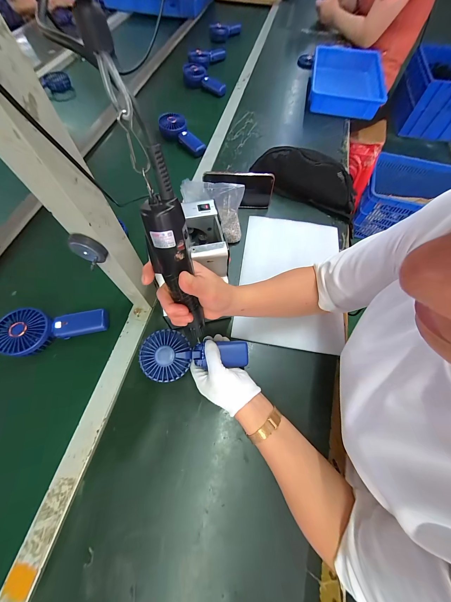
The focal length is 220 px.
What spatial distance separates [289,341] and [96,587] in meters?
0.437

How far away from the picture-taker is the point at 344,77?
809 millimetres

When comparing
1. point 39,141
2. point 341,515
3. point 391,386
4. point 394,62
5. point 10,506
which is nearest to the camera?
point 39,141

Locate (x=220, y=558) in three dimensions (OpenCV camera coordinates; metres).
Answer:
(-0.008, 0.355, 0.300)

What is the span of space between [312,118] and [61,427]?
1.185 metres

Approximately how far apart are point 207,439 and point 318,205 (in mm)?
594

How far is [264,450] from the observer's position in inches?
12.26

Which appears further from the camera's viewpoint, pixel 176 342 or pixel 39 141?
pixel 176 342

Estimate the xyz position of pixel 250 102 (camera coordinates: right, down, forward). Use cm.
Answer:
(8.7, -69.6, 76.6)

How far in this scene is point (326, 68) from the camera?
2.741ft

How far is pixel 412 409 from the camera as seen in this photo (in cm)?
18.9

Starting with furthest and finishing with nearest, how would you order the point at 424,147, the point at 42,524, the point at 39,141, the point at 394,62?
the point at 424,147 > the point at 394,62 > the point at 42,524 > the point at 39,141

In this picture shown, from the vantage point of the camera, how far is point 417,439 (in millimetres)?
179

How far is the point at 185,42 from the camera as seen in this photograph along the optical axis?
97.4cm

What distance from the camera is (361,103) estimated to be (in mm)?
720

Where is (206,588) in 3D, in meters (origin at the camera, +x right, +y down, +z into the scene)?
(-0.025, 0.378, 0.286)

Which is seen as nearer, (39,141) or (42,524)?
(39,141)

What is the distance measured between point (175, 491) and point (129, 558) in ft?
0.289

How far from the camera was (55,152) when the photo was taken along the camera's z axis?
178 millimetres

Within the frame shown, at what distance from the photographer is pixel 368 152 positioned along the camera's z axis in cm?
102.2

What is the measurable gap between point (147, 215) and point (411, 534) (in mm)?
344

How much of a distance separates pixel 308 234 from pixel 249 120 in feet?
1.543

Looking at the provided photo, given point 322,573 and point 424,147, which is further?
point 424,147
